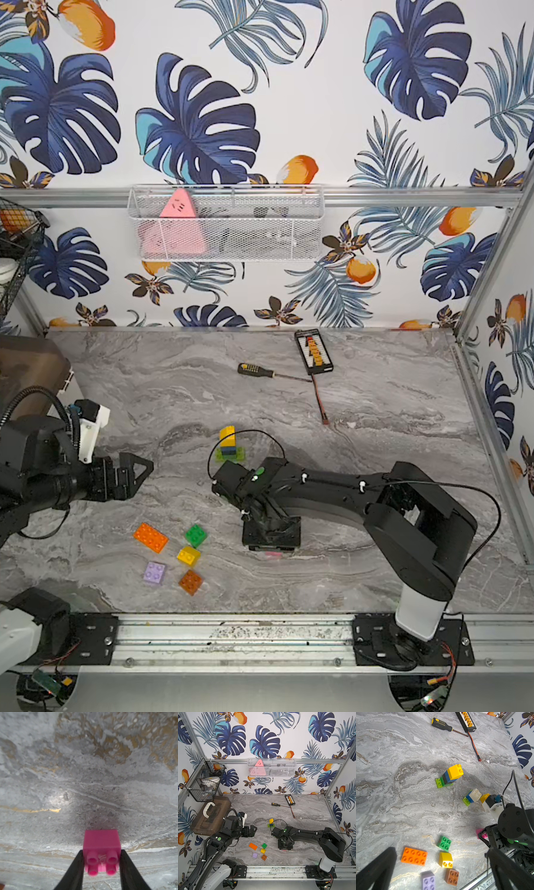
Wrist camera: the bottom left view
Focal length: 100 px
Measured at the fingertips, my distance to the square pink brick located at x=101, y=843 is 1.7 centimetres.
